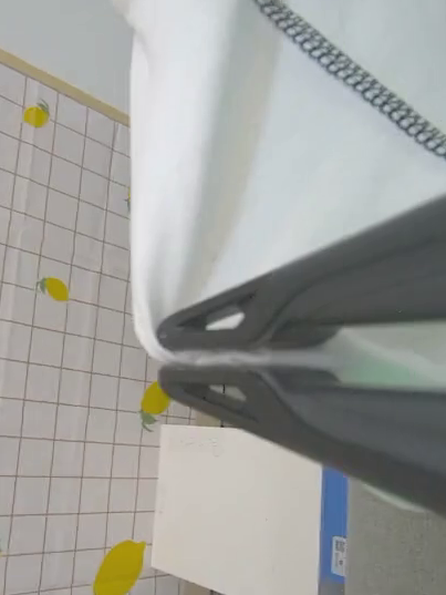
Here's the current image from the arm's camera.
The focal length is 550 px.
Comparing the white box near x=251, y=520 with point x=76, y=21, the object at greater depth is point x=76, y=21.
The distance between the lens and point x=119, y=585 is 70.1 centimetres.
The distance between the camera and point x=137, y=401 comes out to 77.9 centimetres.
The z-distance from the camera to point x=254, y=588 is 64.4 centimetres.
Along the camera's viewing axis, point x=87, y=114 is 80.2 centimetres out.
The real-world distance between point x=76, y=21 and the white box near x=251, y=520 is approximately 76.6 centimetres.
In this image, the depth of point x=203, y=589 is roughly 81.8 centimetres.
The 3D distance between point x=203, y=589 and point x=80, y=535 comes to 26.6 centimetres.
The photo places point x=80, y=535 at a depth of 67.0 centimetres.
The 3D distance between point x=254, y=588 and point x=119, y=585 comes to 19.9 centimetres.
